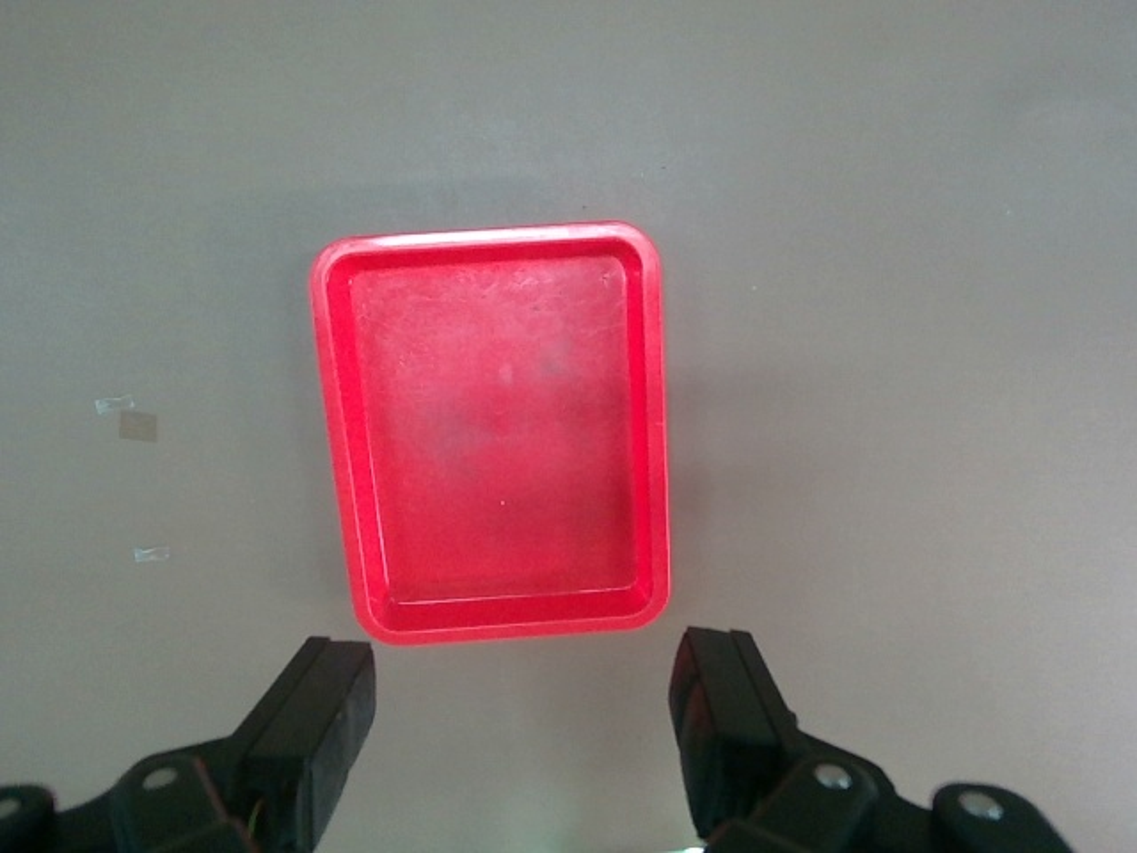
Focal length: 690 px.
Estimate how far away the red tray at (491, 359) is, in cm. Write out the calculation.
Real size ≈ 32.9 cm
Edges: (482, 231), (507, 637)
Size in the image = sqrt((507 - 482)^2 + (637 - 231)^2) = 407 px
Distance = focal length * real size / size in the image = 690 * 32.9 / 407 = 55.8 cm
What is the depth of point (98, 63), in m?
0.50
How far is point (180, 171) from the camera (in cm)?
51.8
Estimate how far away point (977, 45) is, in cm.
51.5
